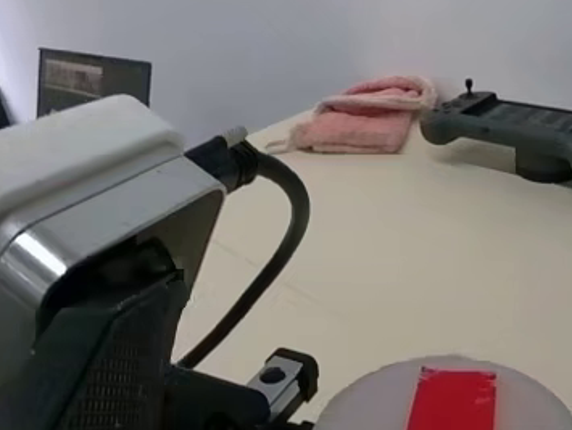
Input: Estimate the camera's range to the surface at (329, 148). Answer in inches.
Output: About 29.8in.
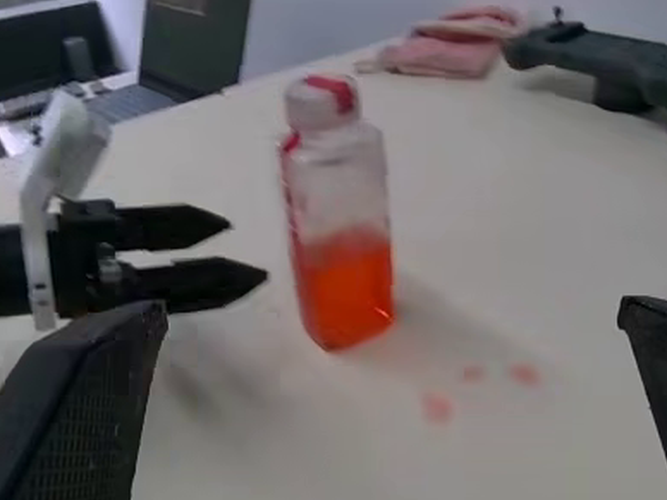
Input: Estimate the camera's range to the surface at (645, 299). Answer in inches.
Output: About 3.9in.
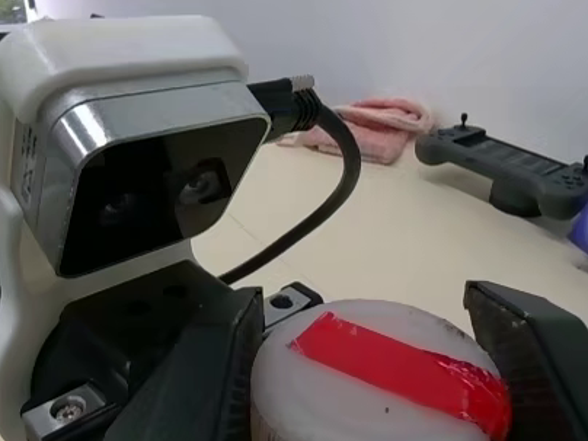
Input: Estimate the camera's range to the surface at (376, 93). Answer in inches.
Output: About 36.4in.
